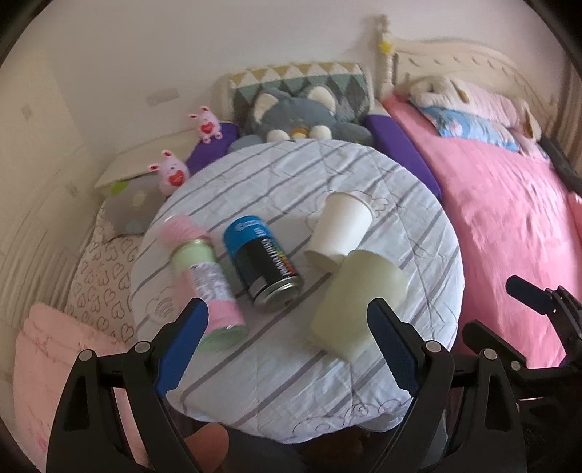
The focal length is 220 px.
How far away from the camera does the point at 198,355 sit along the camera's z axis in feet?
0.785

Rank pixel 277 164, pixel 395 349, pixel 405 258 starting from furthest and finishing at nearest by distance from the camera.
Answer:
1. pixel 277 164
2. pixel 405 258
3. pixel 395 349

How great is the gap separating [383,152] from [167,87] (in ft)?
4.182

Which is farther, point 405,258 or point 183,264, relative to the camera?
point 405,258

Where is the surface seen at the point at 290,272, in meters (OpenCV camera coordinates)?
(0.005, 0.035, 0.239)

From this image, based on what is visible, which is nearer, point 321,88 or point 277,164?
point 277,164

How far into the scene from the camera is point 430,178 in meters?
0.577

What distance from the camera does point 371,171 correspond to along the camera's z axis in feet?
1.309

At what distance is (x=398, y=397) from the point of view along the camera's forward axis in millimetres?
182

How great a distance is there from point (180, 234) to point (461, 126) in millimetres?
1162

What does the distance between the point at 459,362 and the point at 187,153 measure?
130.0 cm

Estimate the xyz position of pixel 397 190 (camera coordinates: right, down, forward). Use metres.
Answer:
(0.199, -0.088, 0.361)

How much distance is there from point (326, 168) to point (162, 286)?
36.5 cm

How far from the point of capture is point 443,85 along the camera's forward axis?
0.698 metres

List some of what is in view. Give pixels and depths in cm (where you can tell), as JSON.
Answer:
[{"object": "pillow", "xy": [298, 108], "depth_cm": 82.4}, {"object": "pink bed", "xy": [509, 218]}, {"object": "white paper cup", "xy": [341, 226], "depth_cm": 26.0}, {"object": "pale green cup", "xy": [359, 302], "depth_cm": 19.7}, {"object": "round striped table", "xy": [272, 171], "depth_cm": 43.4}]

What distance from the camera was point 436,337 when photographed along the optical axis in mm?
209

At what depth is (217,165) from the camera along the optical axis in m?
0.480

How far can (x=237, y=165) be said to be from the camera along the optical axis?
0.467 meters
